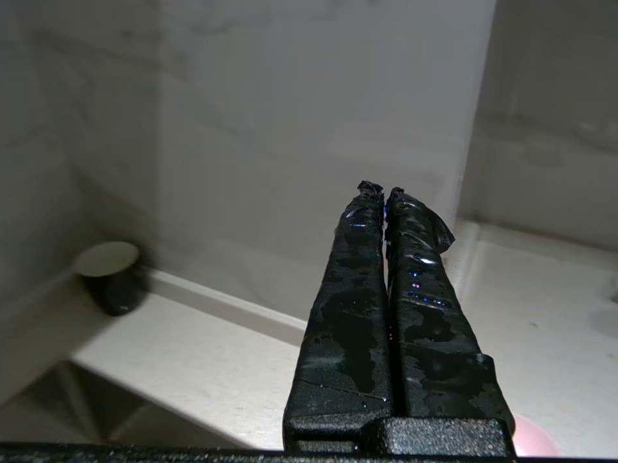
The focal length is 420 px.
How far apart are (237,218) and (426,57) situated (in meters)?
0.33

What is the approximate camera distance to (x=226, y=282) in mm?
687

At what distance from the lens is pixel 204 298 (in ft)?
2.34

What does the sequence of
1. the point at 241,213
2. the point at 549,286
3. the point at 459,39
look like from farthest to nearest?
1. the point at 549,286
2. the point at 241,213
3. the point at 459,39

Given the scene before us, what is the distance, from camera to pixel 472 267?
820 mm

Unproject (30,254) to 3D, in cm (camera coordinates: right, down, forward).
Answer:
(-45.3, 3.8, 72.9)

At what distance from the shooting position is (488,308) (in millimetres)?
727

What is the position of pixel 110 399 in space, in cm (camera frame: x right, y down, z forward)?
(-30.1, 25.7, 66.9)

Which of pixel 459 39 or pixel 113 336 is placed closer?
pixel 459 39

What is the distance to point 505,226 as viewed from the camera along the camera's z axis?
2.859 feet

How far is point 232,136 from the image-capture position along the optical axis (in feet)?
1.77

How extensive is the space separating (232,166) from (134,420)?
1.399 ft

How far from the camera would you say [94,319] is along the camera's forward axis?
73.2 centimetres

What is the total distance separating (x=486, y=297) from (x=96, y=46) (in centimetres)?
72.3

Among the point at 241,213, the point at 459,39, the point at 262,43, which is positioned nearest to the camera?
the point at 459,39

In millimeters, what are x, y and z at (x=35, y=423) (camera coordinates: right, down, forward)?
(-415, 293, 675)

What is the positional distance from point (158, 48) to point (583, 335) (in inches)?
29.64

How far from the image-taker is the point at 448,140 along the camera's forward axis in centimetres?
40.9

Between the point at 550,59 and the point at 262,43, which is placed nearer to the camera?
the point at 262,43

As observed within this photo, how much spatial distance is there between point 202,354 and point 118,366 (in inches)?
4.82

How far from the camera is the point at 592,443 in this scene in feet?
1.68

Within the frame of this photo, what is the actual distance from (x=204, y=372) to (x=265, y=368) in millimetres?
89

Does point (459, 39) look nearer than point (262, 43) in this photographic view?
Yes
